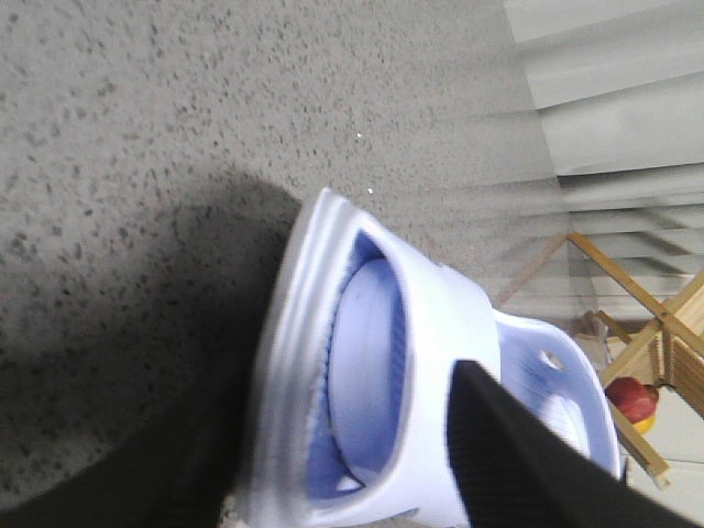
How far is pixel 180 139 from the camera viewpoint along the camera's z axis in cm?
15.9

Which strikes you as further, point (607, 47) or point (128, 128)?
point (607, 47)

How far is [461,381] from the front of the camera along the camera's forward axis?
10.6 cm

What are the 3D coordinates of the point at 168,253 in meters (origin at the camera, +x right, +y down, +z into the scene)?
(-0.052, 0.003, 0.153)

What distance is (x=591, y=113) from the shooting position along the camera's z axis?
73.3 centimetres

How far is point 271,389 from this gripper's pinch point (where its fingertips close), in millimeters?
17

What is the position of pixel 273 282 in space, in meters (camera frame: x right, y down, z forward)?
(-0.028, 0.014, 0.194)

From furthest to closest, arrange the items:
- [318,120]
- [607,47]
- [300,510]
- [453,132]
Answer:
[607,47] > [453,132] > [318,120] > [300,510]

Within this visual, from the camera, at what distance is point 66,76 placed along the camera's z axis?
0.421 feet

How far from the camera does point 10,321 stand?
114mm

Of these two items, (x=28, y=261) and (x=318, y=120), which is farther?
(x=318, y=120)

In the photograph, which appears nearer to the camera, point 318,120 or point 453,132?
point 318,120

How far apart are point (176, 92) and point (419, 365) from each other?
0.339ft

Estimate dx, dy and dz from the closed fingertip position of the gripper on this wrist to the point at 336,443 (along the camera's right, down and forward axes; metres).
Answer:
(-0.004, 0.019, 0.025)

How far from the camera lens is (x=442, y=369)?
0.442 ft

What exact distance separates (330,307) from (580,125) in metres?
0.726

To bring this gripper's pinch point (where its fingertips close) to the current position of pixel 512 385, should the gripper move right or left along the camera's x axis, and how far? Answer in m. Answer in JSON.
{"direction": "right", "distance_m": 0.063}

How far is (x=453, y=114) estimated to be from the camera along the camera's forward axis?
0.395 m

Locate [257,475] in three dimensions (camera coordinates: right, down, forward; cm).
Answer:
(-1.9, 4.6, 10.8)

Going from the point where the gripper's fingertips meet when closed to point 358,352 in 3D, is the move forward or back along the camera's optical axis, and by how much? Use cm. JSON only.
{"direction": "forward", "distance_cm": 3.3}

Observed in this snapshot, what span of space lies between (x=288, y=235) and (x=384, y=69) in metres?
0.130

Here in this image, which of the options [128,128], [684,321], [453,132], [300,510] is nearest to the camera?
[300,510]

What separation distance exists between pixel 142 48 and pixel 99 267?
0.199 feet

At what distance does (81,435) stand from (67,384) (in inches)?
0.50

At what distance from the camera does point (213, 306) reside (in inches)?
6.58

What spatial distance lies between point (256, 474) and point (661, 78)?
693mm

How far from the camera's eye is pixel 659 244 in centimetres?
106.2
